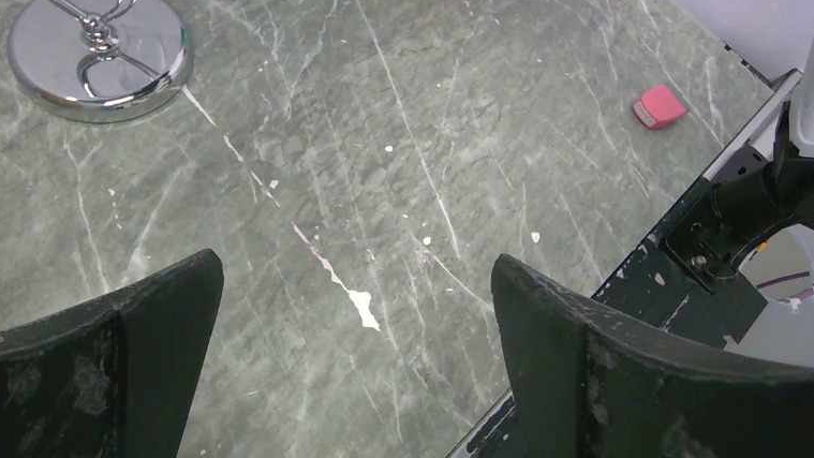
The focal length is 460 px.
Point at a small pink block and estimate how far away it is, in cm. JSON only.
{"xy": [657, 108], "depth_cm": 50.7}
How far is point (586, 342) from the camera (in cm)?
8.3
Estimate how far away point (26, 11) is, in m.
0.394
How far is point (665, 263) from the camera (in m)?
0.448
